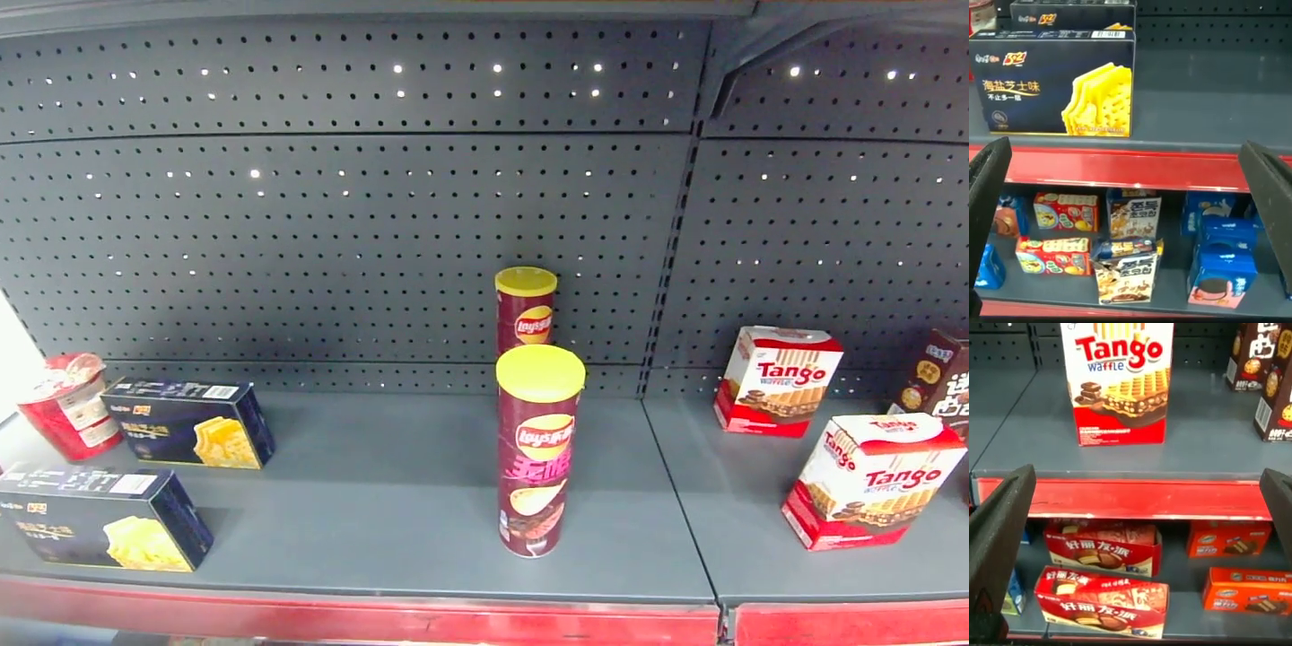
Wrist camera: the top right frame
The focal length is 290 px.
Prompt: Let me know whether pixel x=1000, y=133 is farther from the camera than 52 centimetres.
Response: no

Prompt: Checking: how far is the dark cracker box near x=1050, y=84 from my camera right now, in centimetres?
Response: around 28.8 centimetres

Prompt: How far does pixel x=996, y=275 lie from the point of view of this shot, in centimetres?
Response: around 57.2 centimetres

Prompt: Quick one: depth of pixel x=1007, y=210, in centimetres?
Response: around 63.9 centimetres

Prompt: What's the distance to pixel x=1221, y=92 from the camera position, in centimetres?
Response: around 41.1 centimetres

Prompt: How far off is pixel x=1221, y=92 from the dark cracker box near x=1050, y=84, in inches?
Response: around 9.4 inches

